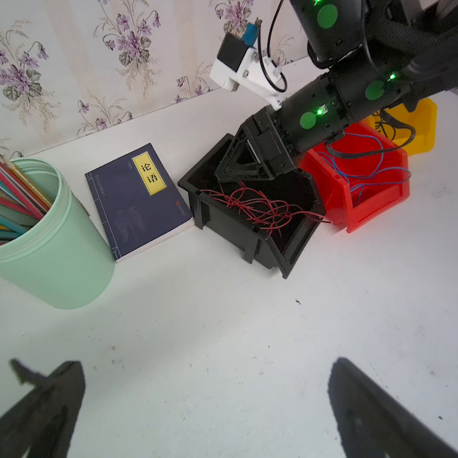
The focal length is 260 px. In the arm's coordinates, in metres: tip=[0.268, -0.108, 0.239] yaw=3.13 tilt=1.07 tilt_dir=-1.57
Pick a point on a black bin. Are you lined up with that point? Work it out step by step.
Black bin: pixel (245, 238)
Spot straight below the gripper: (211, 399)
Error right in the image ~ 0.046 m
Error up in the image ~ 0.161 m
Image right, in the arm's axes = (cos(yaw), sin(yaw)) = (cos(3.13), sin(3.13)) = (-1.000, 0.012)
Image up, in the arm's axes = (-sin(yaw), cos(yaw)) = (-0.012, -1.000)
Move = error right * image right + error up * image up = 0.046 * (-1.000, 0.012) + 0.161 * (-0.012, -1.000) = (-0.048, -0.160) m
Goal = tip + move = (0.268, -0.108) + (-0.048, -0.160) = (0.220, -0.268) m
Length of the move = sqrt((-0.048)**2 + (-0.160)**2) = 0.167 m
Lined up (within 0.02 m)? 0.167 >= 0.02, so no
